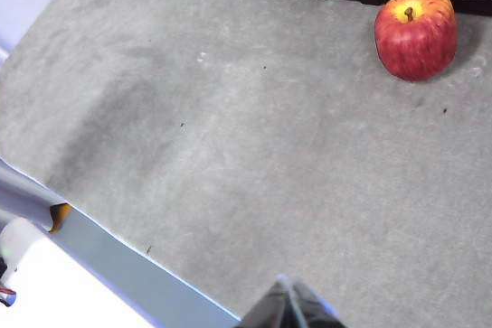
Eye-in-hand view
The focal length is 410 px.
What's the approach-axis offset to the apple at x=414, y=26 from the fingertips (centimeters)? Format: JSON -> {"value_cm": 25.4}
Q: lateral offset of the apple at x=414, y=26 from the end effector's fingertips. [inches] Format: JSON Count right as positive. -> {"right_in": 4.1}
